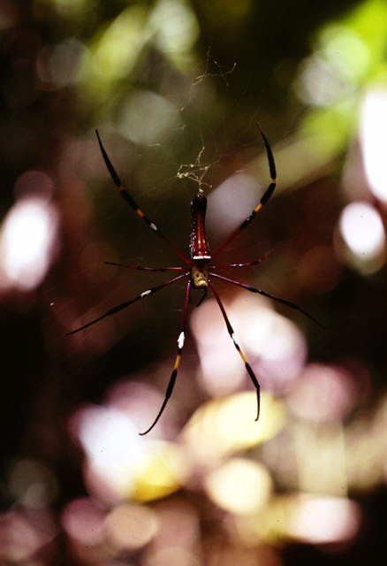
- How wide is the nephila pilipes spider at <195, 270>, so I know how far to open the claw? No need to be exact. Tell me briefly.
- Close to 10 cm.
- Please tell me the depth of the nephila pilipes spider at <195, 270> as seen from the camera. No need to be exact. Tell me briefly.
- 28 cm or so.
